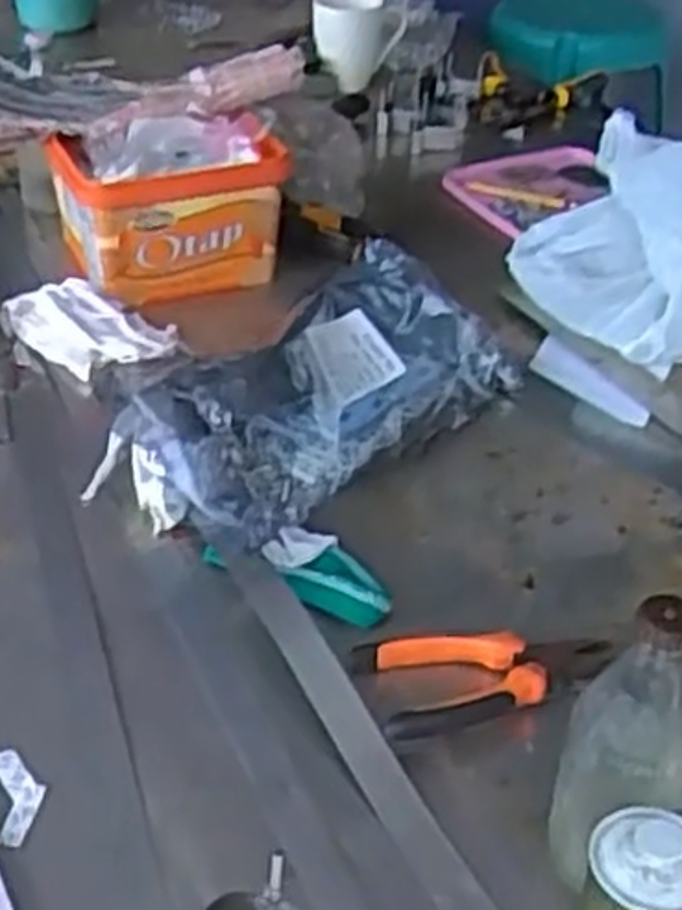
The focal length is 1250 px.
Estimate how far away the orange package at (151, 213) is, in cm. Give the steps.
Edges: (49, 172), (289, 172)
Actual span ≈ 21.4 cm
Apparent span = 289 - 49 = 240 px
Distance from the camera = focal length · actual span / apparent span = 1250 · 21.4 / 240 = 111.5 cm
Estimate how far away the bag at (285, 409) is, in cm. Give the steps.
Edges: (82, 497), (430, 272)
Actual span ≈ 30.2 cm
Apparent span = √((430 - 82)² + (497 - 272)²) = 414 px
Distance from the camera = focal length · actual span / apparent span = 1250 · 30.2 / 414 = 91.2 cm
